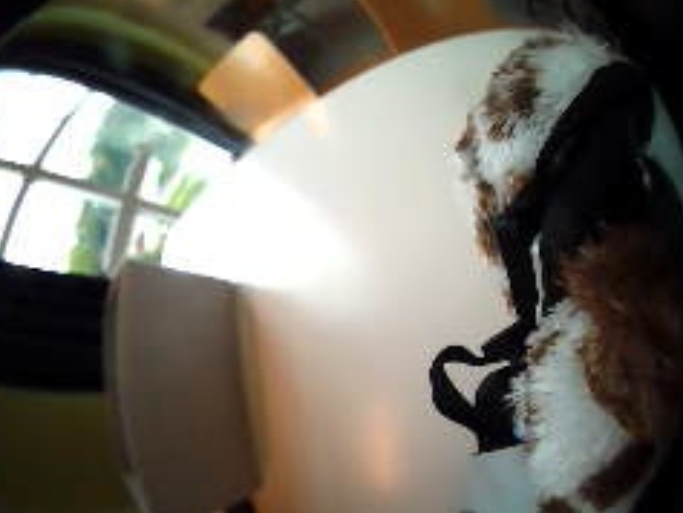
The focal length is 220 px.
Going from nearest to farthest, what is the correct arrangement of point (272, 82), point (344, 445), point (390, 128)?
point (344, 445), point (390, 128), point (272, 82)

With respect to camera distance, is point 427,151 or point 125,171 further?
point 125,171

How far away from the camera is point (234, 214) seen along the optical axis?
0.346 meters

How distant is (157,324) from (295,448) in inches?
8.14

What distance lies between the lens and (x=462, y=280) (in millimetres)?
176

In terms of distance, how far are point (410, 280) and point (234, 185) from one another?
0.344m

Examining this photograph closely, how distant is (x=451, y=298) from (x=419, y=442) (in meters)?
0.119

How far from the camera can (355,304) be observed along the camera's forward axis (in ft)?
0.694

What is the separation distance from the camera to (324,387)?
0.200 metres

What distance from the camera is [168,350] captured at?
180 mm

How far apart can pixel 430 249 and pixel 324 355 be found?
139 millimetres

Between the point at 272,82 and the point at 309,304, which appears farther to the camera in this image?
the point at 272,82

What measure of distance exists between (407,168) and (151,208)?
1310mm

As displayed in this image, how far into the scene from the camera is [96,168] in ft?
2.230

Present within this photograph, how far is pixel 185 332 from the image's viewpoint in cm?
20.5

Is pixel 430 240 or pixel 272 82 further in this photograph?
pixel 272 82

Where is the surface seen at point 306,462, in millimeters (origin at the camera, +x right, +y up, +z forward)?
(-20, -218, 180)

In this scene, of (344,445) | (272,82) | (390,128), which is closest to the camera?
(344,445)

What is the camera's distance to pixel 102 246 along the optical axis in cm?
70.4

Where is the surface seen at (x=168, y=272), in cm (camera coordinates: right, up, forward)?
(-20.1, -1.8, 21.1)

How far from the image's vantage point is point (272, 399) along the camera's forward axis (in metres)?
0.221

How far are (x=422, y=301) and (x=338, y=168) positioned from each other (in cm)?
17.8

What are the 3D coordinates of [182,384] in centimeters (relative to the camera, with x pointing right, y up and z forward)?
(-16.2, -14.3, 17.7)
